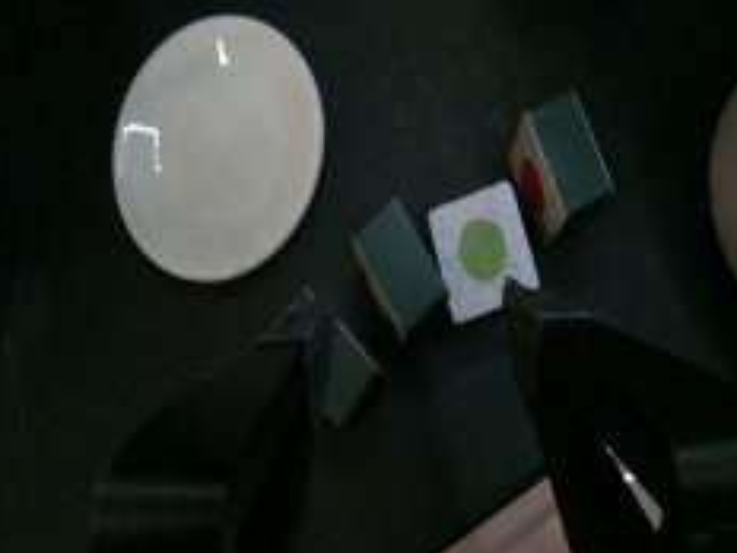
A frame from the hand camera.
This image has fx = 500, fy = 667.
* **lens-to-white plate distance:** 23 cm
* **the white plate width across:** 10 cm
